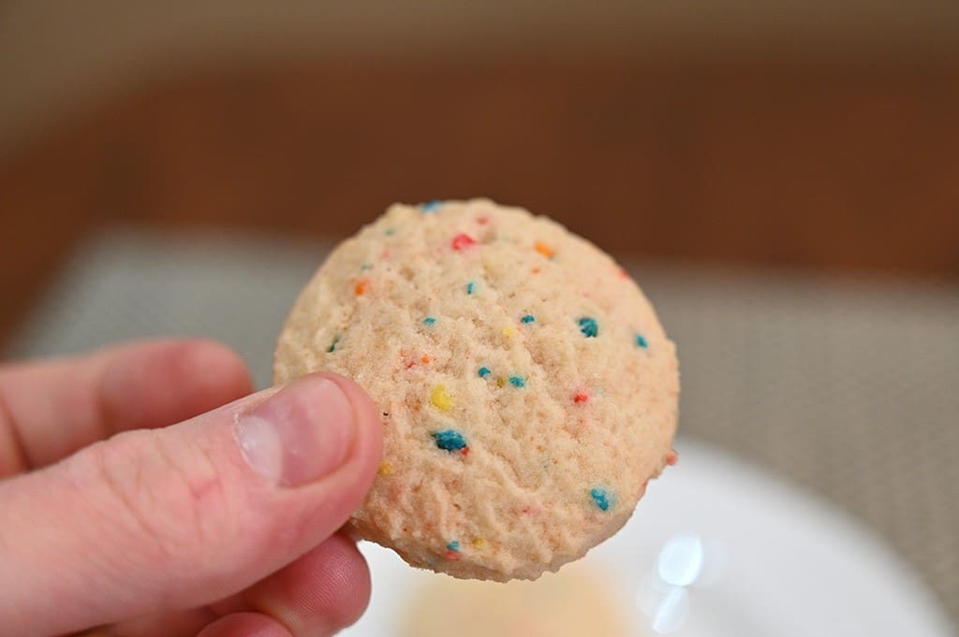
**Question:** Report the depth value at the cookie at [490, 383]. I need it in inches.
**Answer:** Depth: 7.5 inches.

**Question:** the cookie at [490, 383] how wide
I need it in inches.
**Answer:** 2.1 inches, roughly.

